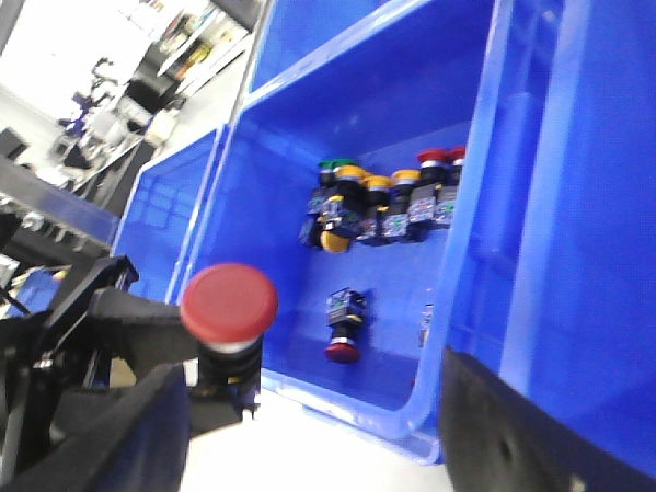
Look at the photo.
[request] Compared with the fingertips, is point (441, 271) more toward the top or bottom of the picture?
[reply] Point (441, 271) is closer to the top edge than the fingertips.
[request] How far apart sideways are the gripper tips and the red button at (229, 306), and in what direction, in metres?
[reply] Roughly 0.03 m to the left for the red button at (229, 306).
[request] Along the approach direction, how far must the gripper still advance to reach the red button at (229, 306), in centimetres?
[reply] 9 cm forward.
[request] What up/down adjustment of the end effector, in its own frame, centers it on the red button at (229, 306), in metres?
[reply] The up/down offset of the red button at (229, 306) from the tool axis, in gripper coordinates, is 0.02 m down.
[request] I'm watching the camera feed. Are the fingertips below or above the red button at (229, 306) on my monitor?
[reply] The fingertips appear below the red button at (229, 306) in the camera image.
